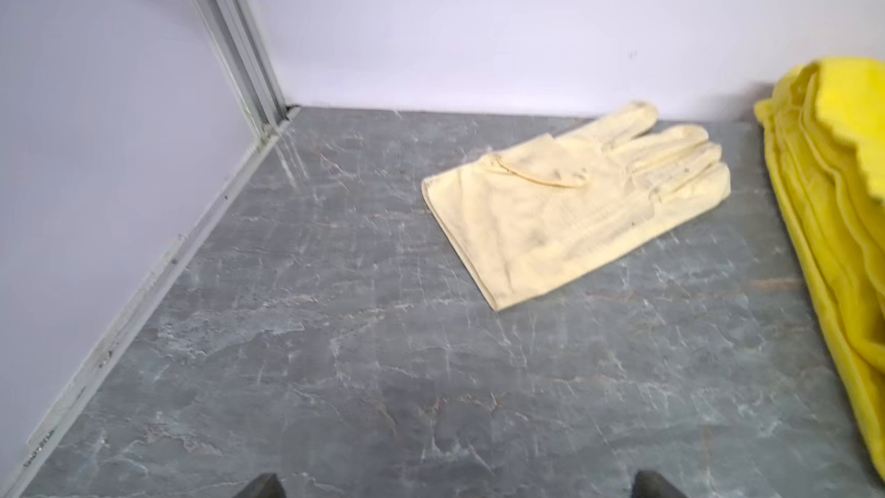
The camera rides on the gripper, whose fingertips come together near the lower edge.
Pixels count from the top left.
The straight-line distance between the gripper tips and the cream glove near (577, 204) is 236 mm.
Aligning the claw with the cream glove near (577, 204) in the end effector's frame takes 102 mm to the right and 24 mm up.
